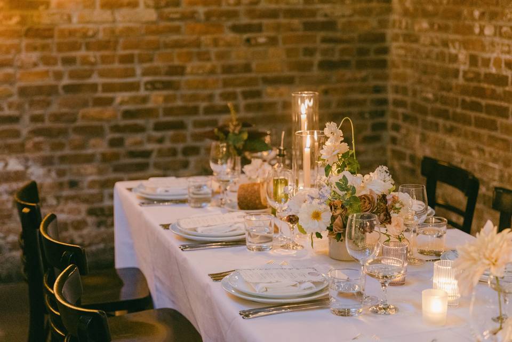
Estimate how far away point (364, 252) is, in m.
1.785
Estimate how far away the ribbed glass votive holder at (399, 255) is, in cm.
187.3
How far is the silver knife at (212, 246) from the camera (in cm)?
229.9
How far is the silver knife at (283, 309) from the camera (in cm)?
173.8
